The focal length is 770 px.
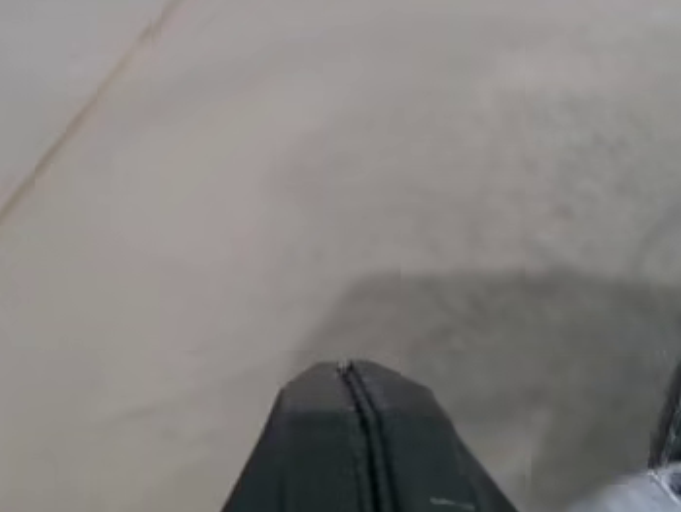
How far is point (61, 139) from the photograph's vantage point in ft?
0.993

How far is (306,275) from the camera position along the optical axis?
0.211 metres

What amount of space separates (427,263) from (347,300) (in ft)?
0.075

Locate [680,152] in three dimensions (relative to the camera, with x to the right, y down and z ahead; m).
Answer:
(0.088, -0.027, 0.210)

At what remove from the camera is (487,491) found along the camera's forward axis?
7.1 centimetres

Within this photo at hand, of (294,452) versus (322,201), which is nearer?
(294,452)

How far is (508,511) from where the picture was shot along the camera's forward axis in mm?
69

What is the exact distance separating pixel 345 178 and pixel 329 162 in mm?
10

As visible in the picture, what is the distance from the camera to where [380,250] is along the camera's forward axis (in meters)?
0.211

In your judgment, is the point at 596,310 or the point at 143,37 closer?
the point at 596,310

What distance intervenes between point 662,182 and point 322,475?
0.538 ft

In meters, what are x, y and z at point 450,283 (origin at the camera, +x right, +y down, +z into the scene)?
(0.027, 0.007, 0.194)

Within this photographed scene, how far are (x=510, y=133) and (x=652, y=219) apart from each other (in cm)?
5.5

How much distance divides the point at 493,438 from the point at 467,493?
8.8cm

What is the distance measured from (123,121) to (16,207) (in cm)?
5.5

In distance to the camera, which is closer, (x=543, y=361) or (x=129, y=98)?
(x=543, y=361)

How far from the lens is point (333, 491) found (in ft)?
0.216

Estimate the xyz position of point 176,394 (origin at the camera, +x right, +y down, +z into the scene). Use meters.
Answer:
(-0.041, 0.035, 0.188)

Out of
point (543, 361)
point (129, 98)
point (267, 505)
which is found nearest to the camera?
point (267, 505)

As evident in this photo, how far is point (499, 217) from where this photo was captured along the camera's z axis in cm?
20.9

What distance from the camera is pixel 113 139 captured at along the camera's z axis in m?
0.292

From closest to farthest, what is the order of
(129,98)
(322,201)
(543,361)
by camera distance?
1. (543,361)
2. (322,201)
3. (129,98)

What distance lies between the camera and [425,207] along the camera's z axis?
0.219 metres
